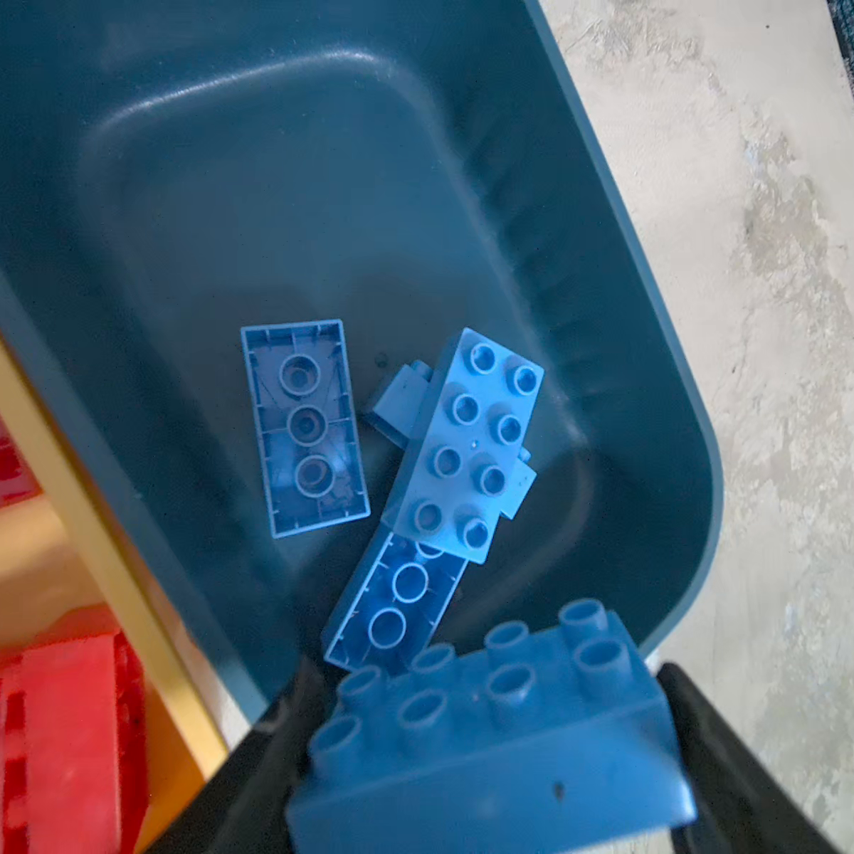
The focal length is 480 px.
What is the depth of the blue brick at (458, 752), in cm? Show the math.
Real size ≈ 6.0 cm
Endpoints: (298, 789), (667, 705)
Size in pixels = √((667 - 298)² + (789 - 705)²) = 378 px
Depth = focal length · real size / size in pixels = 480 · 6.0 / 378 = 7.6 cm
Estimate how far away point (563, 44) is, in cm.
23.1
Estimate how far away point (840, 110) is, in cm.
32.3
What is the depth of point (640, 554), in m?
0.187
